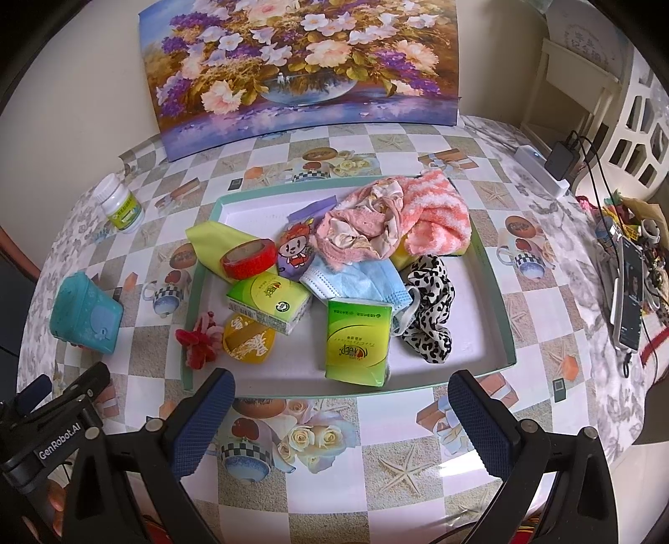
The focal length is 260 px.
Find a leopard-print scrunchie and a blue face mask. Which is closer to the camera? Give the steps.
Leopard-print scrunchie: pixel (428, 335), depth ≈ 17.6 cm
Blue face mask: pixel (370, 280), depth ≈ 20.3 cm
Compare the depths: 17.6 < 20.3
Answer: leopard-print scrunchie
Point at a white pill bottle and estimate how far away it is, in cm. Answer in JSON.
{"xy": [126, 214], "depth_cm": 29.1}
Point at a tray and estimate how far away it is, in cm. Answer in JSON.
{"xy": [293, 370], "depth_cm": 21.7}
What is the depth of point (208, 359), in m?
0.21
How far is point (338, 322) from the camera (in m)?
0.19
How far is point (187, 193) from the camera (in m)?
0.34
